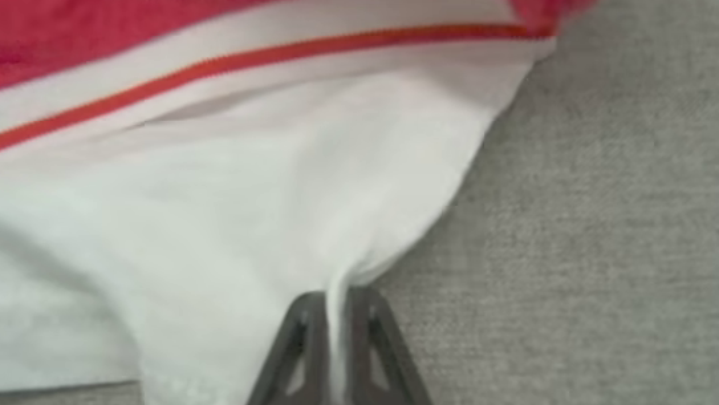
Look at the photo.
Let me know whether pixel (258, 108) is farther from the camera than 8 centimeters.
Answer: yes
What's the camera's distance to pixel (372, 256)?
Answer: ~10.8 centimeters
Give an estimate of the distance between pixel (687, 395) and pixel (227, 357).
Answer: ~6.8 centimeters
